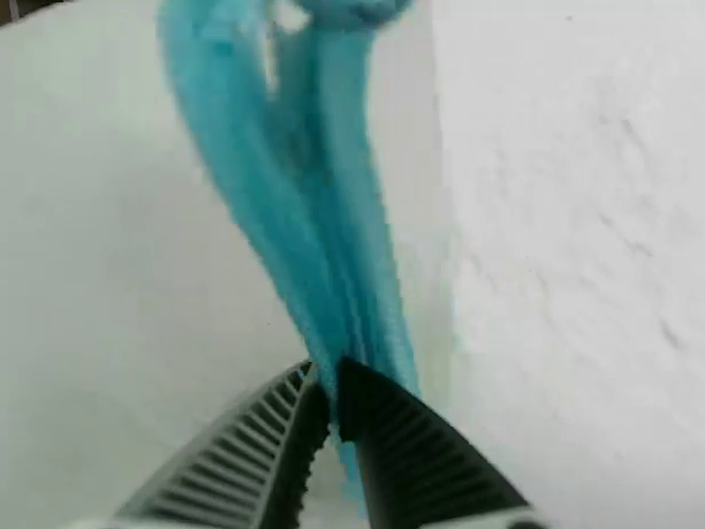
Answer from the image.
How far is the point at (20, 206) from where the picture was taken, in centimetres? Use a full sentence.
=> The point at (20, 206) has a depth from the camera of 37.0 cm.
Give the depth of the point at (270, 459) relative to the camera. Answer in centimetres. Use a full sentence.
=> In this image, the depth of the point at (270, 459) is roughly 9.4 cm.
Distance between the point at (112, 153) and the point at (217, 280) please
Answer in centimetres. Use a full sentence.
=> From the point at (112, 153) to the point at (217, 280) it is 13.2 cm.
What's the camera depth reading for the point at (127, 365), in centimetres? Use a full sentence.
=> Measured from the camera, the point at (127, 365) is 31.6 cm away.
